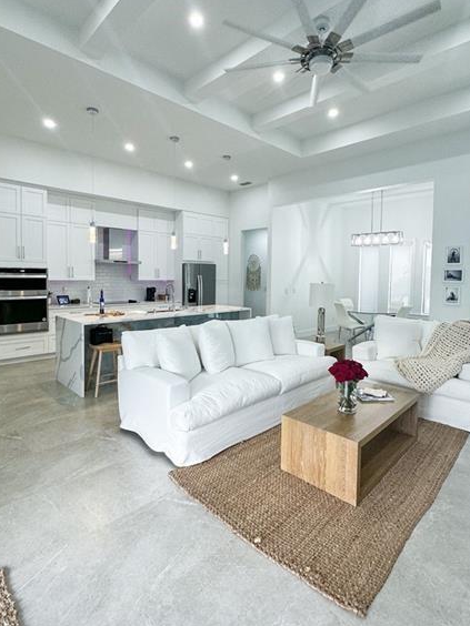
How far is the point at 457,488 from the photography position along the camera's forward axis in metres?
2.38

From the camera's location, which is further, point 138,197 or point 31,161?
point 138,197

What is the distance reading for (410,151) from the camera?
4923 millimetres

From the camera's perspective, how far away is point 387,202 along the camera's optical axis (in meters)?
7.99

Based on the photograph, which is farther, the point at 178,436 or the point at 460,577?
the point at 178,436

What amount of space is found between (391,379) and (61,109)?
480 cm

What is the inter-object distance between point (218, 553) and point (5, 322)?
4861 millimetres

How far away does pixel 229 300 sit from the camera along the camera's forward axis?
8177 mm

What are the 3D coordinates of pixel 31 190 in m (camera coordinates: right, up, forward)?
(-3.14, 1.92, 5.33)

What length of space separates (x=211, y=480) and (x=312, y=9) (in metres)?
3.67

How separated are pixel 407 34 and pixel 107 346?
431 cm

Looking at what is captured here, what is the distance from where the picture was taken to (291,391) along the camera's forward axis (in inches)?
133

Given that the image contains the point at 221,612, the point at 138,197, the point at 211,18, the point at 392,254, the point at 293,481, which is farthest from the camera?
the point at 392,254

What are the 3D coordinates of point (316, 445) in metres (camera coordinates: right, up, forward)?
(0.52, -0.84, 2.32)

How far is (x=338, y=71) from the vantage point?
2778 mm

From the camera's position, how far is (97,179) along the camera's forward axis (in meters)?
5.93

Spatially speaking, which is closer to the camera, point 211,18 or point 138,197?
point 211,18

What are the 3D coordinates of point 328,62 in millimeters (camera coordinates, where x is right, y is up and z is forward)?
(703, 1892, 2514)

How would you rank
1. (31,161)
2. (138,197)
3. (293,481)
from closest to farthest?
(293,481)
(31,161)
(138,197)

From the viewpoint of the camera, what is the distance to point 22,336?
17.9 feet

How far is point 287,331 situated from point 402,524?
231cm

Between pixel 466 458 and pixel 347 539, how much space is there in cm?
144

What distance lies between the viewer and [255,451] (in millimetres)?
2794
